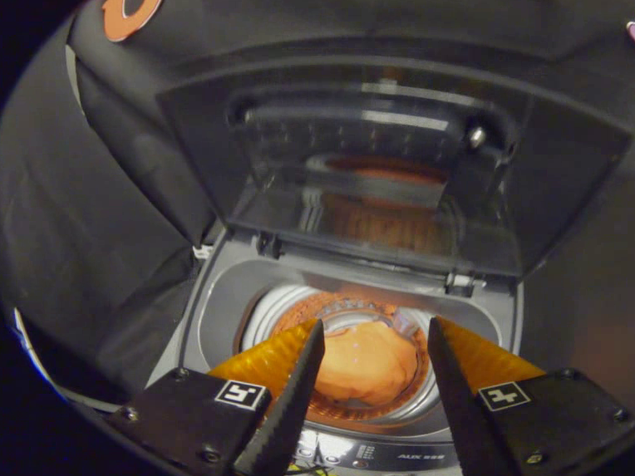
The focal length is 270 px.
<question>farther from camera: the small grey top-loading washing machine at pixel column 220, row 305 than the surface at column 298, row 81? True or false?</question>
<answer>true</answer>
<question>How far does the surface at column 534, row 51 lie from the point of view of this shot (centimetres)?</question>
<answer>19.5 centimetres</answer>
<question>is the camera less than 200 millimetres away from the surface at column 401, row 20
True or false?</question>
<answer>false</answer>
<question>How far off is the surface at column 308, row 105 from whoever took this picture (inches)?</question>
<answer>6.0 inches</answer>
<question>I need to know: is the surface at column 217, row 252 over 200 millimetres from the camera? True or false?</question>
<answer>true</answer>
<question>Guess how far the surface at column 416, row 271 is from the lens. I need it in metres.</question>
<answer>0.265 metres</answer>
